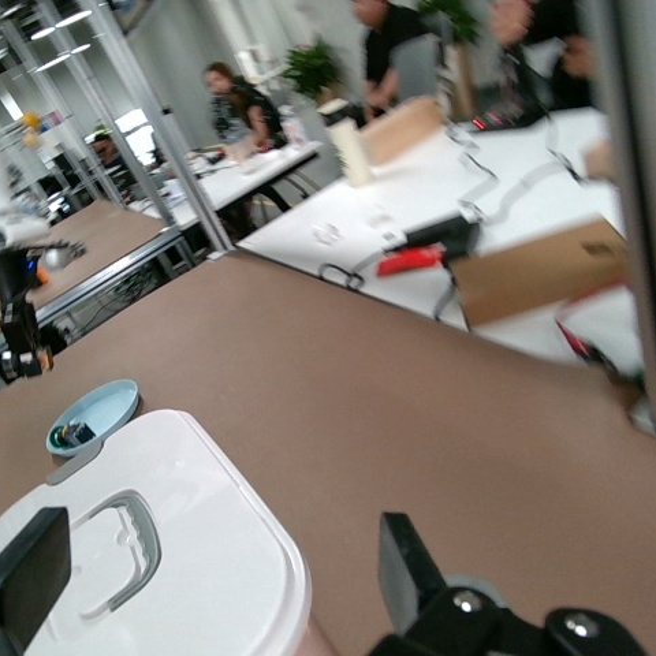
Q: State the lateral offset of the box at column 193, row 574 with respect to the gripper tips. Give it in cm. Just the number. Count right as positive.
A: -3.4
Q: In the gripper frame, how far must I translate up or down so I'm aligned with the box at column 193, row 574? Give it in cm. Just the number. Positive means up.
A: -12.2
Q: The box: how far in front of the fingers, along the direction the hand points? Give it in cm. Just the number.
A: 17.0
